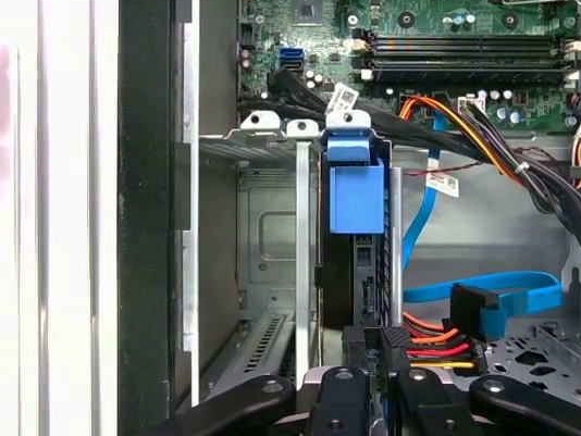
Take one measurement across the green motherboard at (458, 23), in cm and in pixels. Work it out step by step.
True size ≈ 24.3 cm
Opposite edges: (240, 23), (577, 23)
Size in pixels = 577 - 240 = 337 px
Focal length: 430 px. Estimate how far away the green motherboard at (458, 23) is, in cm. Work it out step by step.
Depth = focal length * true size / size in pixels = 430 * 24.3 / 337 = 31.0 cm
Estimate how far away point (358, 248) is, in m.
0.173
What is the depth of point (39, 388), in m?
0.327
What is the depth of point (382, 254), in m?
0.177
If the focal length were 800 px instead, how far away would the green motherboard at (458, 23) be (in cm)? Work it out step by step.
Depth = focal length * true size / size in pixels = 800 * 24.3 / 337 = 57.7 cm
